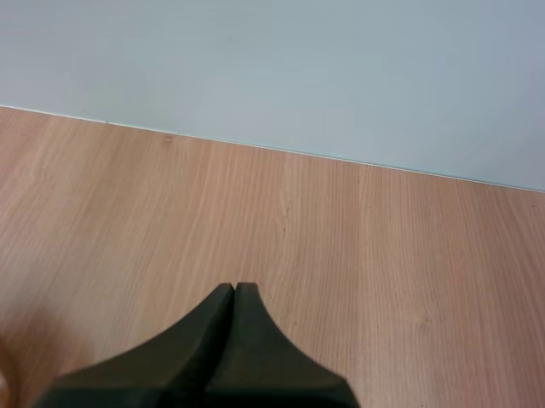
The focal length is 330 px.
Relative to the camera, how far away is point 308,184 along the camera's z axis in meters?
0.352

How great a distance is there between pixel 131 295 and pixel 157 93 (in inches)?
7.55

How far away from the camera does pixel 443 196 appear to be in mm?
358

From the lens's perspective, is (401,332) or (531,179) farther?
(531,179)

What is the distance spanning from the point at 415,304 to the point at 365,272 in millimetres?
51

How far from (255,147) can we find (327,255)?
0.477 feet

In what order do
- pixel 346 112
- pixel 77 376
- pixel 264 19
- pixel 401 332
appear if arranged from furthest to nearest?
pixel 346 112 → pixel 401 332 → pixel 264 19 → pixel 77 376

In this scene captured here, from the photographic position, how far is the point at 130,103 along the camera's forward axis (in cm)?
33.7

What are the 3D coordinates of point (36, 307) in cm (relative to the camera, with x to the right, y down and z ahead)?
(-19.7, 8.3, 27.0)

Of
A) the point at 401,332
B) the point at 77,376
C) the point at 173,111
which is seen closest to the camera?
the point at 77,376

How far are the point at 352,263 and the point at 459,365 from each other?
0.120 m

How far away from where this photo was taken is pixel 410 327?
0.286 meters

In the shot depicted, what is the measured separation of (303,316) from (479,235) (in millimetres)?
205

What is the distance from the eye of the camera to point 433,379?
26.6 cm

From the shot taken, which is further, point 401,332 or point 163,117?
point 163,117

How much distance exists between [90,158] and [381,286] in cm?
32.1

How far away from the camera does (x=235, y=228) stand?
32.0cm

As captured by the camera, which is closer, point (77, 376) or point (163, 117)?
point (77, 376)

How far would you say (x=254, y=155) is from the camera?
36.5 centimetres

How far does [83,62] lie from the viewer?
29.8 centimetres

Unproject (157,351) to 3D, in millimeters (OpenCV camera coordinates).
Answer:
(-23, 29, 65)

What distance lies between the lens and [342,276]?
0.304m

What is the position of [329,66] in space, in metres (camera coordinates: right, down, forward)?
(0.046, -0.117, 0.272)
